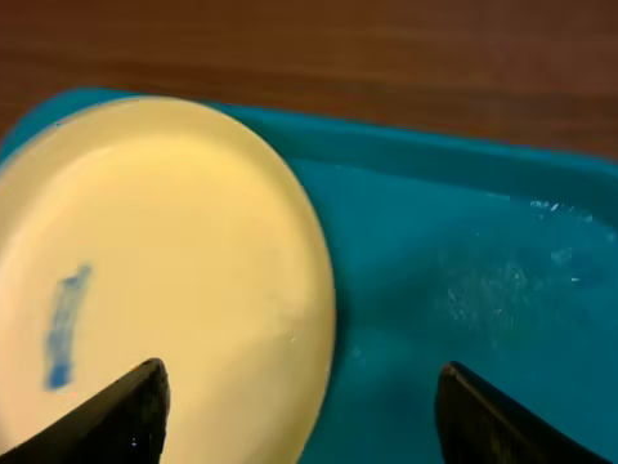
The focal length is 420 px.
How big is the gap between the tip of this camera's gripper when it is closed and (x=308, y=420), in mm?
65

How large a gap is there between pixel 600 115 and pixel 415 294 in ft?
0.326

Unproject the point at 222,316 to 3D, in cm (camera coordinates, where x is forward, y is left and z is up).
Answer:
(17.0, 3.6, -3.4)

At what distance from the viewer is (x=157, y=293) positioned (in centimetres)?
17.9

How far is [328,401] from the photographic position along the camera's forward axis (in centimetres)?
15.7

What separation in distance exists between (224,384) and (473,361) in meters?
0.094

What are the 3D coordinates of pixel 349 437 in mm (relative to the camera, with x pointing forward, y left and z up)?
(153, -15, -75)

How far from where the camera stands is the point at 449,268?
0.157 meters

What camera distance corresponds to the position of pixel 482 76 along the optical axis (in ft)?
0.575

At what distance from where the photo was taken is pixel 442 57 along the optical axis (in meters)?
0.182

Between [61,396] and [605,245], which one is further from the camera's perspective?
[61,396]

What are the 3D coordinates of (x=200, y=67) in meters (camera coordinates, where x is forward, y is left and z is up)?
(0.210, 0.055, 0.083)

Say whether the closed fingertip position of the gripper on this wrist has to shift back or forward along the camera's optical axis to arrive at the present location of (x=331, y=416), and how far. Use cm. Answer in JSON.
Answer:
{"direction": "forward", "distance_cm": 6.1}

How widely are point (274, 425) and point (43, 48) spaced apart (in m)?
0.246

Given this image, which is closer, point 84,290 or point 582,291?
point 582,291

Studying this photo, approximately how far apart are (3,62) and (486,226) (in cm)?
28.3

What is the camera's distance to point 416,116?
0.583 feet

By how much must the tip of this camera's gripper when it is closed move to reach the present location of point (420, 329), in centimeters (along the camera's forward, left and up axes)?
(6.0, -4.3, -0.1)

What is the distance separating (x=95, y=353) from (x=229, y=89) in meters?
0.136

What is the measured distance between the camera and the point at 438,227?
0.529 ft

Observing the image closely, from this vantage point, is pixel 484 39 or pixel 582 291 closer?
pixel 582 291

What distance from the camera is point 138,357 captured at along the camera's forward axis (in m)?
0.174

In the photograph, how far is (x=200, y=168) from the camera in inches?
7.25

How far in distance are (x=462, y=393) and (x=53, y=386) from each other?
0.581 ft

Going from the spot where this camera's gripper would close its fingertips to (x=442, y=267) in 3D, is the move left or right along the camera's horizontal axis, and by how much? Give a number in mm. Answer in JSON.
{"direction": "right", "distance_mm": 52}
